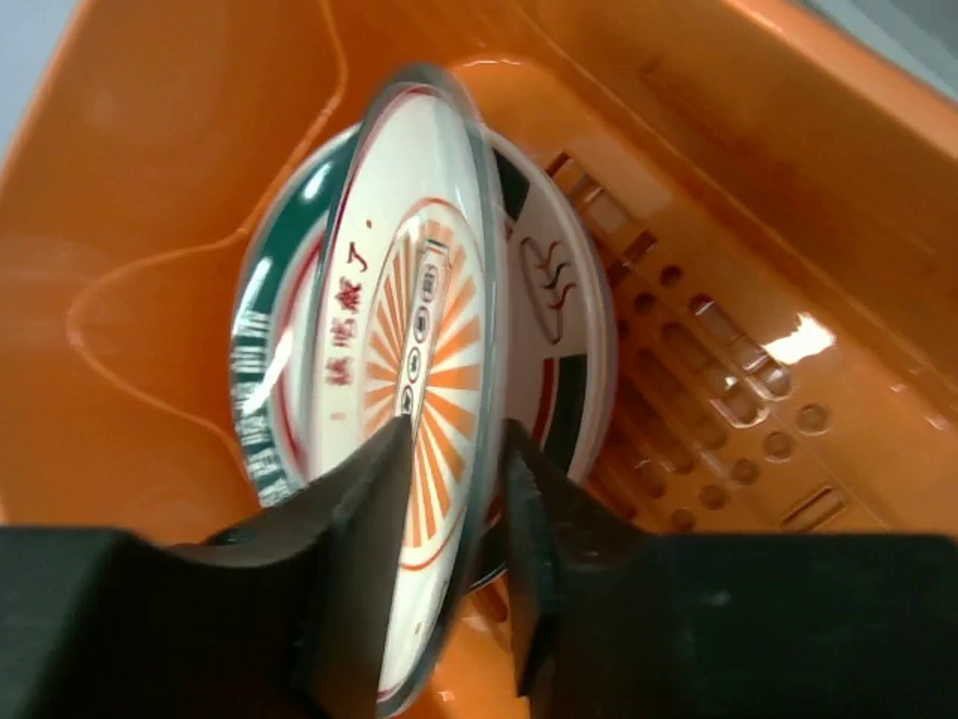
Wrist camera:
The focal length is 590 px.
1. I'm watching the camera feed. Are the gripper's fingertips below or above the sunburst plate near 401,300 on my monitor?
Below.
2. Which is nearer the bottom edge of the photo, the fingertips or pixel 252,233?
The fingertips.
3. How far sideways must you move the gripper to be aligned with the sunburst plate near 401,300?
Left by 21 mm.
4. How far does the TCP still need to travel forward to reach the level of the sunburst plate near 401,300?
Around 64 mm.
